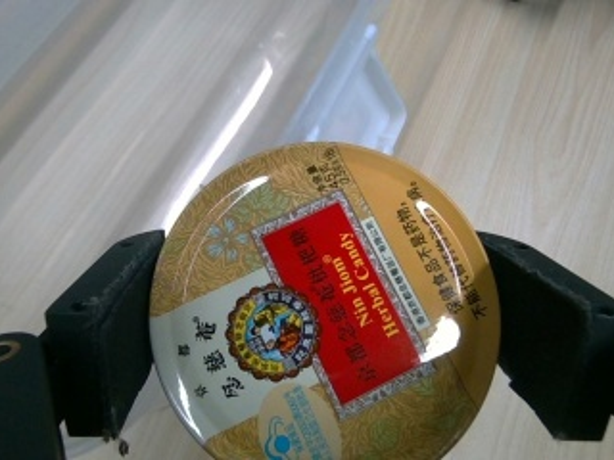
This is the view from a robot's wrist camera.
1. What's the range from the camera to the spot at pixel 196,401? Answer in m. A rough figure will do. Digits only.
0.07
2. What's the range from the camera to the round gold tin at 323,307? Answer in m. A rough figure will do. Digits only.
0.08
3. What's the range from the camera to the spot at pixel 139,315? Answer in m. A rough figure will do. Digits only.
0.07
